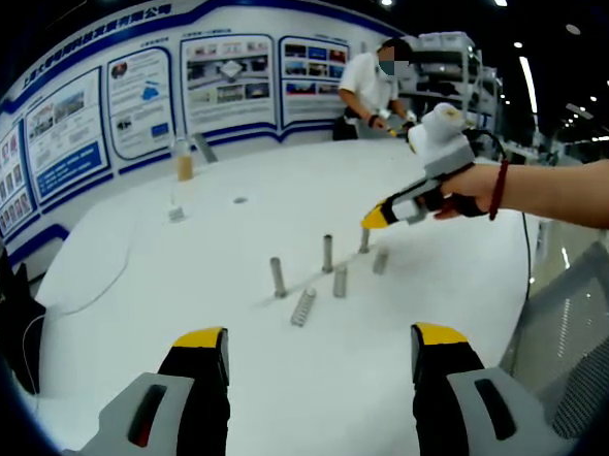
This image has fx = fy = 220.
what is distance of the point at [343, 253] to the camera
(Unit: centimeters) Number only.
34
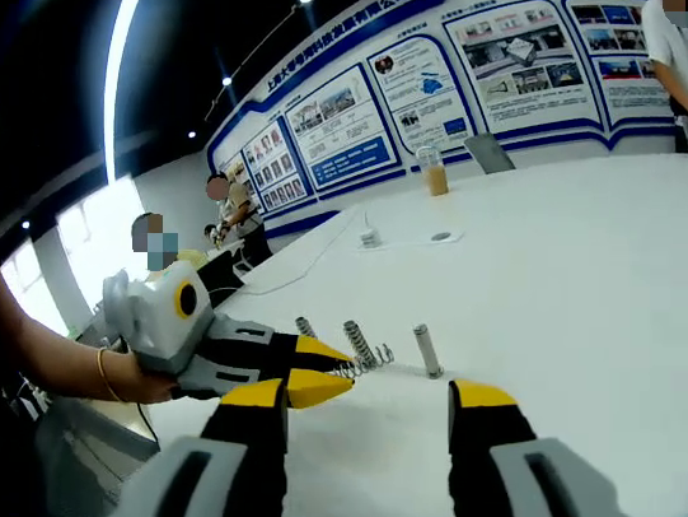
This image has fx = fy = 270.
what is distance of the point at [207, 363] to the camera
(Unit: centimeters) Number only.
17
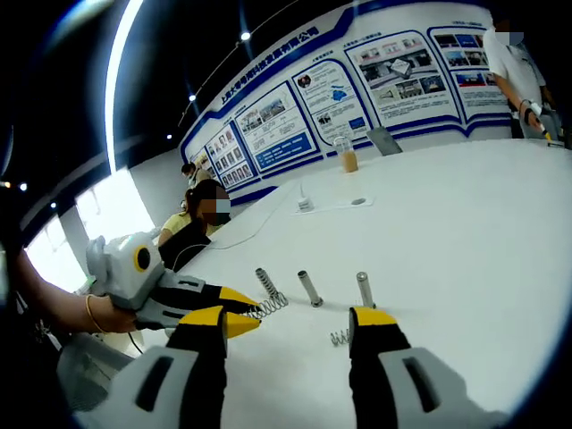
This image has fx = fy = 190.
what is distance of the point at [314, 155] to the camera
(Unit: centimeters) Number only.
238
